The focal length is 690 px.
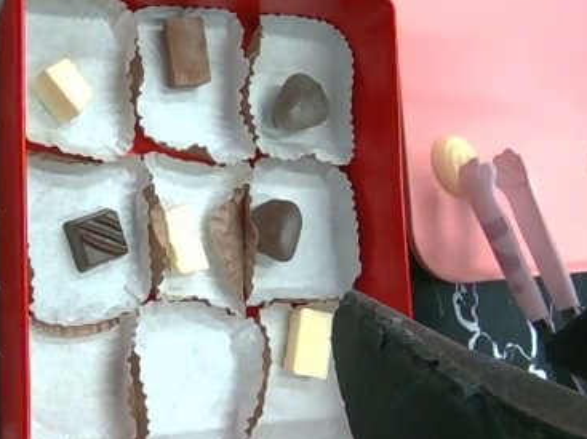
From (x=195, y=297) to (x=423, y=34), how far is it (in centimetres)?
23.4

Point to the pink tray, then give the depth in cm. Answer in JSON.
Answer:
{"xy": [509, 74], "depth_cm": 50.6}

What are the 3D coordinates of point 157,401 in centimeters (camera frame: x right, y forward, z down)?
(-7.0, 34.9, 9.4)

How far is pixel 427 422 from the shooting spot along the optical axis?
109 millimetres

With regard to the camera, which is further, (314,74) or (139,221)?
(314,74)

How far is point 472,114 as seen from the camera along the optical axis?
48.6 cm

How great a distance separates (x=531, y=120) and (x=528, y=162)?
2.9 cm

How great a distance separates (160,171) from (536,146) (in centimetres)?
27.6

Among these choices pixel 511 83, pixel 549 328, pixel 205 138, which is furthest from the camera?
pixel 511 83

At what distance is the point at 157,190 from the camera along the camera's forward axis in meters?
0.358

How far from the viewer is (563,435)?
80mm

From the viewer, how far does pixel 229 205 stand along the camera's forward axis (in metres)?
0.374

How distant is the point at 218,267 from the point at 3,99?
0.141 m

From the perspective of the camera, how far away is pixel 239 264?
37.5 cm

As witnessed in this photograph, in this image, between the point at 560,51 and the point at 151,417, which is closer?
the point at 151,417

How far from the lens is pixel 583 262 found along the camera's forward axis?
1.709ft

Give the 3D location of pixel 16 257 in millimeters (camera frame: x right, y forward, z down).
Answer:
(-121, 287, 17)

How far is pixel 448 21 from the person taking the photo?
483 millimetres

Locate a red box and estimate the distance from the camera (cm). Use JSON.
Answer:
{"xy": [13, 233], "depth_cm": 29.3}
